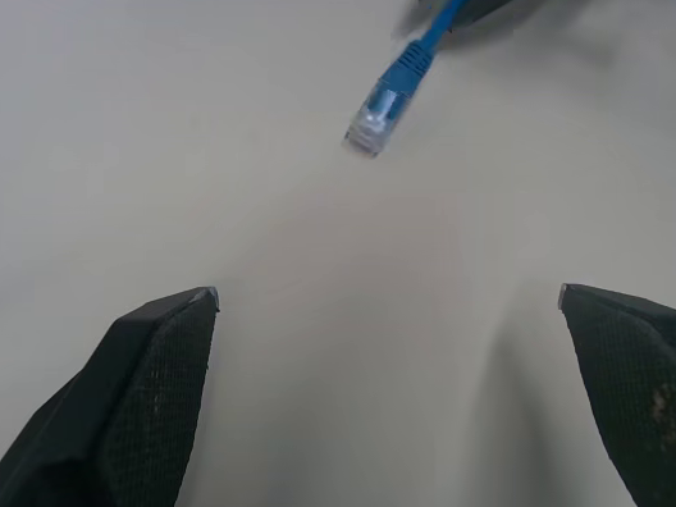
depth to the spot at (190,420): 8.3 cm.
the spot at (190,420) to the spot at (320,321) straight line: 4.5 cm.
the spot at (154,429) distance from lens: 7.0 cm.
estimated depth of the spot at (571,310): 9.7 cm.
